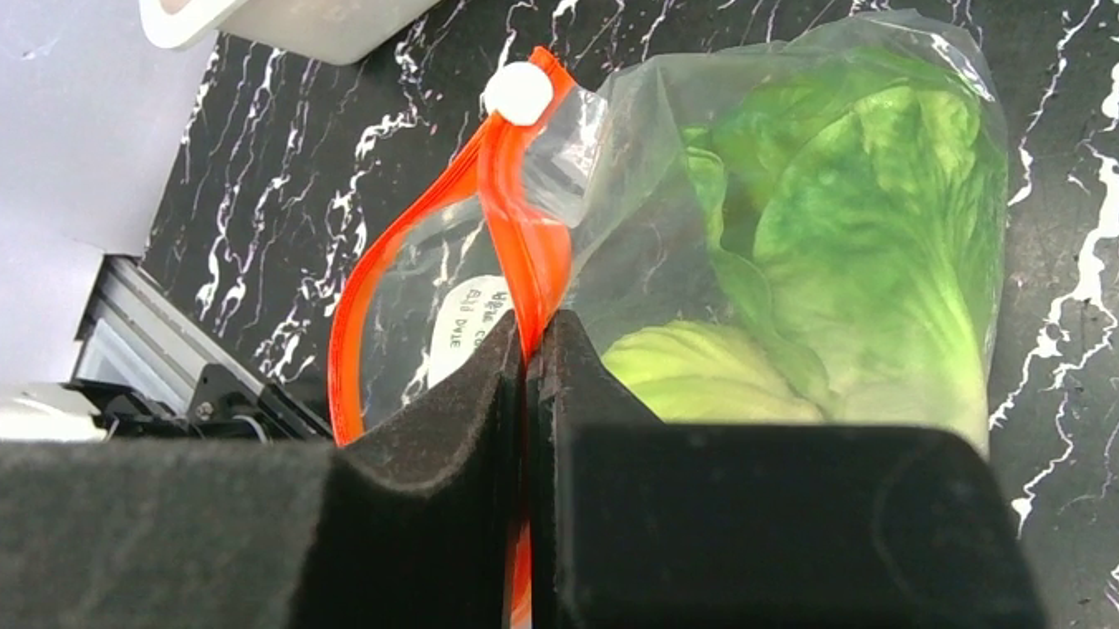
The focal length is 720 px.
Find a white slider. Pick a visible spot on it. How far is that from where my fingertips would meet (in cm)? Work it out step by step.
Where the fingertips would meet: pixel (531, 322), depth ≈ 14.9 cm
White slider: pixel (518, 93), depth ≈ 17.5 cm
Forward = object depth − fingertip depth = 17.5 − 14.9 = 2.6 cm
Right of the fingertips ≈ -0.5 cm
Down from the fingertips ≈ -5.3 cm
Straight-line distance = √(forward² + right² + down²) = √(2.6² + (-0.5)² + (-5.3)²) = 5.9 cm
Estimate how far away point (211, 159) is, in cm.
65.6
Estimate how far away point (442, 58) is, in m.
0.518
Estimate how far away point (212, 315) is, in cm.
62.2
